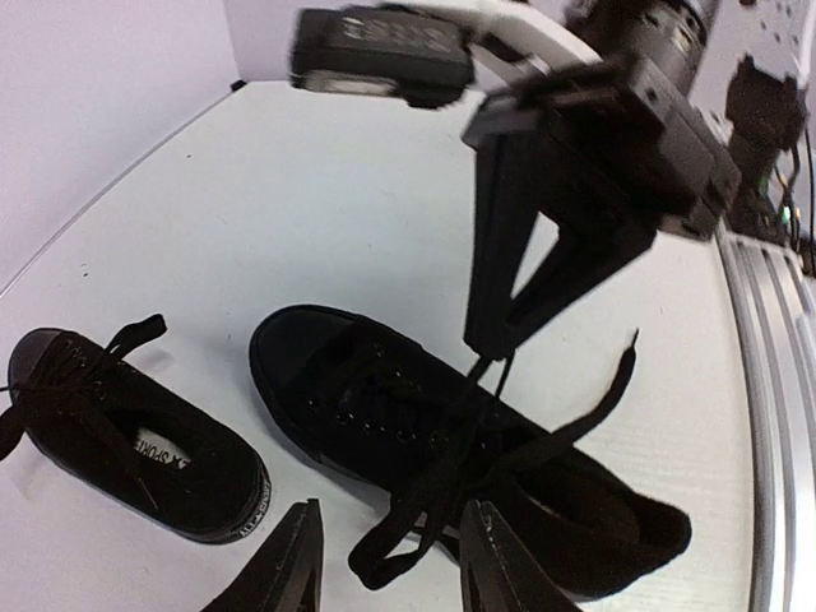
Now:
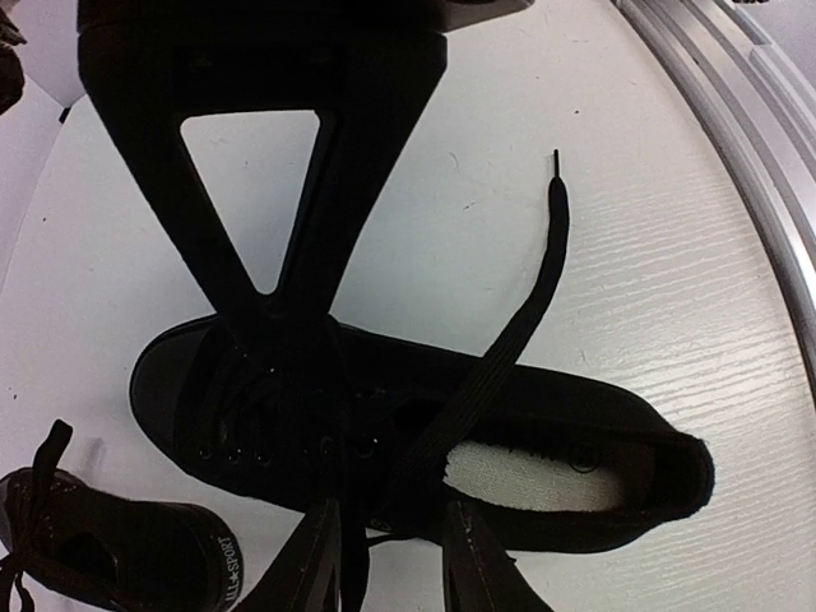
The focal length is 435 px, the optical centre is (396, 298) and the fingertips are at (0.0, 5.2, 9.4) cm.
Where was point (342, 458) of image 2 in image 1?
[450, 448]
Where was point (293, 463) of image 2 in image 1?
[396, 440]
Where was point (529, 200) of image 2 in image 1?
[607, 354]
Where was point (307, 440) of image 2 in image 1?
[419, 429]
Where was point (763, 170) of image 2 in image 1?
[773, 405]
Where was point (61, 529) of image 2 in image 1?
[111, 398]
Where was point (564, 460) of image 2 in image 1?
[578, 523]
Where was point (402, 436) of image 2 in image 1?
[502, 447]
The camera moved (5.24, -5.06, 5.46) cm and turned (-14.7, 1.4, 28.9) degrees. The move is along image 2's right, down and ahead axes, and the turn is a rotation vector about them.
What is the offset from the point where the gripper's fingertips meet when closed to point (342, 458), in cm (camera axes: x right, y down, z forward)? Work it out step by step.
Same point in image 1: (450, 448)
Lens distortion: small
With the camera's turn undone = (450, 448) rotated by (14.7, -1.4, -28.9) degrees = (473, 296)
Parallax in y = 296 − 458 = -162 px
Pixels from centre = 296 − 298 = -2 px
Depth = (focal length × move down − pixels from centre × move ahead) / parallax = (435 × (-5.06) − (-2) × 5.46) / (-162) = (-2201.1 − (-10.92)) / (-162) = -2190.18 / (-162) = 13.5 cm
Right of the camera ≈ -1.8 cm
Down from the camera ≈ 5.2 cm
Offset = (right, down, depth) − fingertips = (-1.8, 5.2, 13.5) − (0.0, 5.2, 9.4) = (-1.8, 0.0, 4.1) cm
Would the fingertips close on that exact spot? no
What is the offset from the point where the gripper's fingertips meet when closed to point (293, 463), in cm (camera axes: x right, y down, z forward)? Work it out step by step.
Same point in image 1: (396, 440)
Lens distortion: small
With the camera's turn undone = (396, 440) rotated by (14.7, -1.4, -28.9) degrees = (425, 314)
Parallax in y = 314 − 463 = -149 px
Pixels from centre = 314 − 298 = 16 px
Depth = (focal length × move down − pixels from centre × move ahead) / parallax = (435 × (-5.06) − 16 × 5.46) / (-149) = (-2201.1 − 87.36) / (-149) = -2288.46 / (-149) = 15.4 cm
Right of the camera ≈ -3.9 cm
Down from the camera ≈ 6.3 cm
Offset = (right, down, depth) − fingertips = (-3.9, 6.3, 15.4) − (0.0, 5.2, 9.4) = (-3.9, 1.1, 6.0) cm
Would the fingertips close on that exact spot? no
